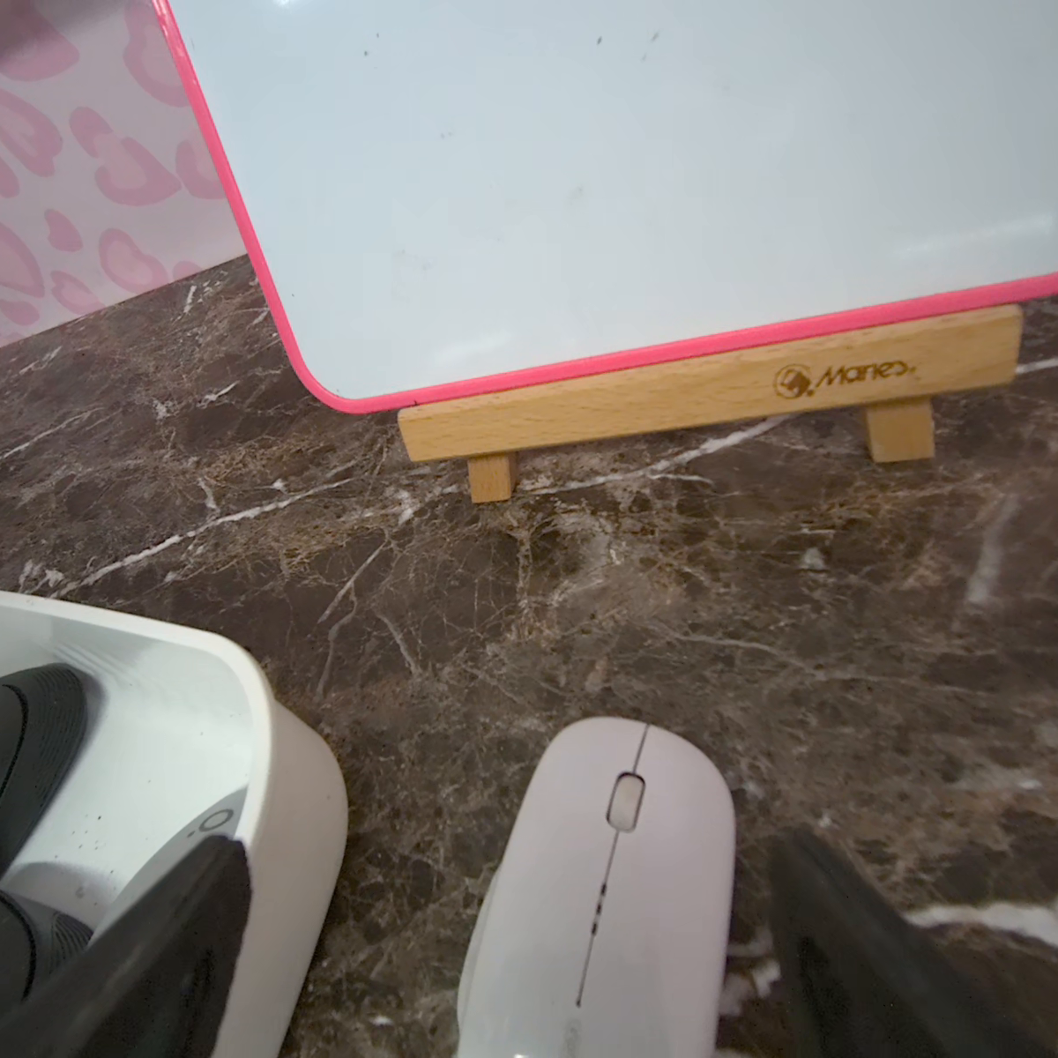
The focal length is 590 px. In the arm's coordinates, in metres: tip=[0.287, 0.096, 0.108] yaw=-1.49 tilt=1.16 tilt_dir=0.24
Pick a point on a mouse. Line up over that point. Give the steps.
Mouse: at (595, 960)
Spot straight below the gripper: (592, 928)
Error right in the image ≈ 0.000 m
Error up in the image ≈ -0.006 m
Image right, in the arm's axes = (cos(yaw), sin(yaw)) = (cos(-1.49), sin(-1.49)) = (0.081, -0.997)
Image up, in the arm's axes = (-sin(yaw), cos(yaw)) = (0.997, 0.081)
Move = error right × image right + error up × image up = 0.000 × (0.081, -0.997) + (-0.006) × (0.997, 0.081) = (-0.006, 0.000) m
Goal = tip + move = (0.287, 0.096) + (-0.006, 0.000) = (0.281, 0.096) m
Length of the move = √((-0.006)² + 0.000²) = 0.006 m
Lined up to begin with (within 0.02 m)? 0.006 < 0.02, so yes
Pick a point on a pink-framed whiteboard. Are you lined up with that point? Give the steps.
Pink-framed whiteboard: at (536, 189)
Spot straight below the gripper: (592, 928)
Error right in the image ≈ 0.017 m (as if seen from straight overhead; perspective puts the point's pixel left of the landing spot)
Error up in the image ≈ 0.181 m
Image right, in the arm's axes = (cos(yaw), sin(yaw)) = (cos(-1.49), sin(-1.49)) = (0.081, -0.997)
Image up, in the arm's axes = (-sin(yaw), cos(yaw)) = (0.997, 0.081)
Move = error right × image right + error up × image up = 0.017 × (0.081, -0.997) + 0.181 × (0.997, 0.081) = (0.182, -0.002) m
Goal = tip + move = (0.287, 0.096) + (0.182, -0.002) = (0.469, 0.094) m
Length of the move = √(0.182² + (-0.002)²) = 0.182 m
Lined up (within 0.02 m)? 0.182 ≥ 0.02, so no
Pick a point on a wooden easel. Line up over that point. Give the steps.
Wooden easel: at (877, 368)
Spot straight below the gripper: (592, 928)
Error right in the image ≈ 0.102 m
Error up in the image ≈ 0.125 m
Image right, in the arm's axes = (cos(yaw), sin(yaw)) = (cos(-1.49), sin(-1.49)) = (0.081, -0.997)
Image up, in the arm's axes = (-sin(yaw), cos(yaw)) = (0.997, 0.081)
Move = error right × image right + error up × image up = 0.102 × (0.081, -0.997) + 0.125 × (0.997, 0.081) = (0.133, -0.092) m
Goal = tip + move = (0.287, 0.096) + (0.133, -0.092) = (0.420, 0.004) m
Length of the move = √(0.133² + (-0.092)²) = 0.162 m
Lined up to begin with (within 0.02 m)? 0.162 ≥ 0.02, so no
